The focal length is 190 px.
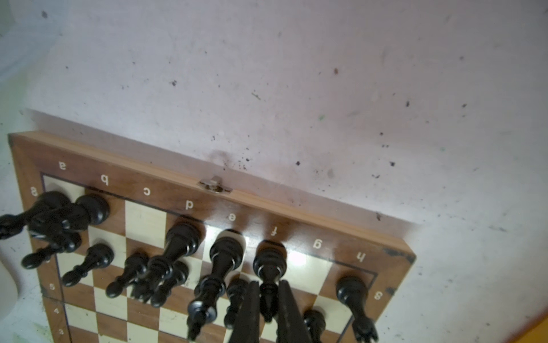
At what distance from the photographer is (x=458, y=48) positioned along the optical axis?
86mm

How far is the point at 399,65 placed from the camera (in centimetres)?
9.1

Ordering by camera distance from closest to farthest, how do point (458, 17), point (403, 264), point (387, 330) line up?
point (458, 17) < point (403, 264) < point (387, 330)

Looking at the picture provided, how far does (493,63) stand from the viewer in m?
0.087

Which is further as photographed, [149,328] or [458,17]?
[149,328]

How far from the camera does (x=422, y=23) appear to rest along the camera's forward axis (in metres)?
0.085

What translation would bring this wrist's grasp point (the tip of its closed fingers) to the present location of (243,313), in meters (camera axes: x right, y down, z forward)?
(-0.008, -0.006, -0.025)

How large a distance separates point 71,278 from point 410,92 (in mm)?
203

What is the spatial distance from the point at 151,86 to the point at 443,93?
0.149 meters

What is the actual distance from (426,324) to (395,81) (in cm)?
16.0

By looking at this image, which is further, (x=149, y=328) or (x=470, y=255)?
(x=149, y=328)

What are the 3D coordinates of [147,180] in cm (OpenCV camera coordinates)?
(-6.8, -0.1, 10.8)

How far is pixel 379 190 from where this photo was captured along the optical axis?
11.1 cm

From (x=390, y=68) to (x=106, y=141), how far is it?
0.163m

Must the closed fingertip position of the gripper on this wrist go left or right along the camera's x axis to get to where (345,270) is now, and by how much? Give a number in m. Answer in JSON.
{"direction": "right", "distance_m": 0.046}

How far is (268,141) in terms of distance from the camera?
0.356 ft

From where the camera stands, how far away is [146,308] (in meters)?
0.143

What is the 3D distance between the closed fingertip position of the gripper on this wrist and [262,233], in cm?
2.8

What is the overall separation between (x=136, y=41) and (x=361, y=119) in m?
0.122

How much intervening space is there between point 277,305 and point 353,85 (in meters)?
0.104

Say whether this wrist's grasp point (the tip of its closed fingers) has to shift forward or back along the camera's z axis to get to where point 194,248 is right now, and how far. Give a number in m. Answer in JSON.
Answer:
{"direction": "forward", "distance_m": 0.018}

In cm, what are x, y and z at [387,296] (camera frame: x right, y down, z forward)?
(7.2, 6.6, 11.7)

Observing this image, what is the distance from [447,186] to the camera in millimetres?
107

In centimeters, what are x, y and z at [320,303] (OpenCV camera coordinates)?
(3.3, 7.4, 12.4)

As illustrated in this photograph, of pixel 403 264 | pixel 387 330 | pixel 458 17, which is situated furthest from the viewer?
pixel 387 330

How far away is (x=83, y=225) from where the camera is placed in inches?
4.14
